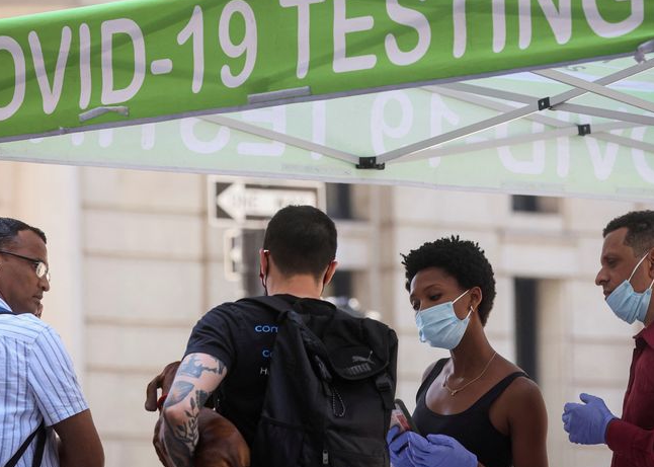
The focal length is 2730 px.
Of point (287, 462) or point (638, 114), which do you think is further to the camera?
point (638, 114)

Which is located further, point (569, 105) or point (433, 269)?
point (569, 105)

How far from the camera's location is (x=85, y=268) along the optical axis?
26.0 metres

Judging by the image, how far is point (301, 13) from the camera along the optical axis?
724 centimetres

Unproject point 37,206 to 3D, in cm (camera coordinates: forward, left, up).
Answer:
(2551, 270, 26)

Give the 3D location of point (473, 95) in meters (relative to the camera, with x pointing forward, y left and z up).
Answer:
(11.73, -0.63, 0.59)

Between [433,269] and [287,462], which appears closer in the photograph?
[287,462]

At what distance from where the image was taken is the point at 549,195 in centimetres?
1261

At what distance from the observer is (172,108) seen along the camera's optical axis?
7.59 metres

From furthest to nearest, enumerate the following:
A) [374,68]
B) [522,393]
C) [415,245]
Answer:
[415,245]
[522,393]
[374,68]

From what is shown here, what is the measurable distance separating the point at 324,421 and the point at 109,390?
61.1 ft

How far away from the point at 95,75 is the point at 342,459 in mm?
1358

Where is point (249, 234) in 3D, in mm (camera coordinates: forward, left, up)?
(26488, 752, -10)

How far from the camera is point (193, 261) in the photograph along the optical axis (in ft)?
88.5

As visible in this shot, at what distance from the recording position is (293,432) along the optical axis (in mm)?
7372

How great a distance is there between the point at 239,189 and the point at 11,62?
15737mm

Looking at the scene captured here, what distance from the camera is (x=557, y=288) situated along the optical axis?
3092 cm

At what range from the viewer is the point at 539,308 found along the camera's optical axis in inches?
1218

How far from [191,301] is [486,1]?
795 inches

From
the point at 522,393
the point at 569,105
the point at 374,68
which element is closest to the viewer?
the point at 374,68

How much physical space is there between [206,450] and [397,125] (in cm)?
472

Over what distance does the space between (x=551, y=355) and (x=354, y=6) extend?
23.9 meters

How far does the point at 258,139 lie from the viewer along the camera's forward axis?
11.4 metres
